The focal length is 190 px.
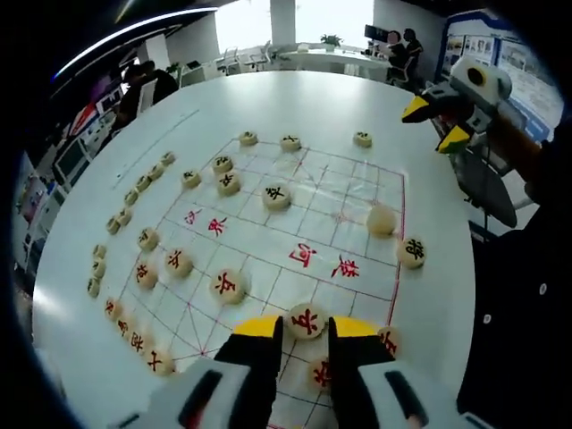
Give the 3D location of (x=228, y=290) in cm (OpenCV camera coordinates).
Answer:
(-5.2, 4.3, 12.5)

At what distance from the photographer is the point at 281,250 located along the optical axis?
153mm

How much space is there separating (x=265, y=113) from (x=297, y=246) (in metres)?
0.278

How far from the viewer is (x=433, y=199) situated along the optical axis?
0.181m

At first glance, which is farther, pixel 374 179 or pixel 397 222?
pixel 374 179

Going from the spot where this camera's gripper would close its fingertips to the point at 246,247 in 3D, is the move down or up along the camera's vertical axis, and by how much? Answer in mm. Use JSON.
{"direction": "up", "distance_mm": 37}

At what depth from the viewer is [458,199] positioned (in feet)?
0.597

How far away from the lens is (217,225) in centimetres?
16.7

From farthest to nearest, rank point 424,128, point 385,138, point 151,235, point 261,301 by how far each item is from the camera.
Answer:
point 424,128 > point 385,138 > point 151,235 > point 261,301

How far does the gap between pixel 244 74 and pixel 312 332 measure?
35.71 inches

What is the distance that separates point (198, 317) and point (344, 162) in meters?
0.220

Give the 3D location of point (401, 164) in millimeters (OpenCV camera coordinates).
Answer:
(134, -89, 213)

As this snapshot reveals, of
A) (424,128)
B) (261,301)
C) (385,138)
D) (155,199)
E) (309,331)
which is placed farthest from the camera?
(424,128)

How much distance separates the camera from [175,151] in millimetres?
250

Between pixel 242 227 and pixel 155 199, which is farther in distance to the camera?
pixel 155 199

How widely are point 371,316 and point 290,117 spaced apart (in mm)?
310

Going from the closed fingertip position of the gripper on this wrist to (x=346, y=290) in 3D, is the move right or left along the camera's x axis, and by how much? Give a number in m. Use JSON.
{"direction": "right", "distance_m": 0.037}

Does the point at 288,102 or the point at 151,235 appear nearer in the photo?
the point at 151,235

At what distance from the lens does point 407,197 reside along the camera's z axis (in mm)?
182

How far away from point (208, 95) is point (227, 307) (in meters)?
0.627

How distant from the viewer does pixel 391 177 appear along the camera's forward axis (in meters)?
0.198

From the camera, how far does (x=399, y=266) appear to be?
0.142 m

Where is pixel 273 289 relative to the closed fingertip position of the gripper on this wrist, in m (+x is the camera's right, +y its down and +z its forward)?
(-0.017, -0.007, 0.012)

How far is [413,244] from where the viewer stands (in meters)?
0.139

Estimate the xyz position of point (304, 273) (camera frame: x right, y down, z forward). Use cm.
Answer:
(0.3, 3.3, 14.2)

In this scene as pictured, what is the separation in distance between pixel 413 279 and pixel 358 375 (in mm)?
110

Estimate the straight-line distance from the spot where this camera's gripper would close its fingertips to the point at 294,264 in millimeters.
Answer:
33
